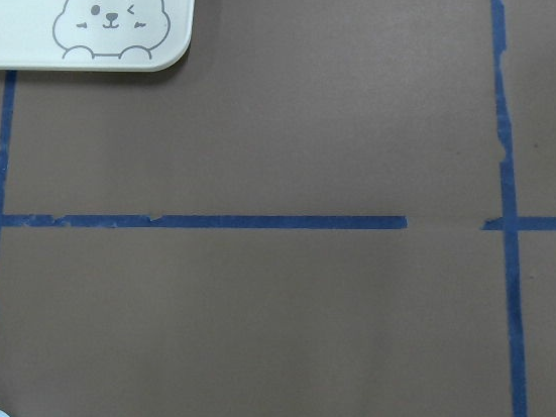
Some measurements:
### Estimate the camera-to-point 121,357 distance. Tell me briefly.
Looks like 0.348m.

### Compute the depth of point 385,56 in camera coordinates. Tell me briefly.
It's about 0.366m away.

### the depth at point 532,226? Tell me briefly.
0.339m or so.

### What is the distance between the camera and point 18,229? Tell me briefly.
Approximately 0.369m.

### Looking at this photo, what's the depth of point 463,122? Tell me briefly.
Looks like 0.353m.

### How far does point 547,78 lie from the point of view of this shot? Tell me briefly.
Roughly 0.353m.

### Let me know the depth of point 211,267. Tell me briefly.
About 0.352m from the camera.

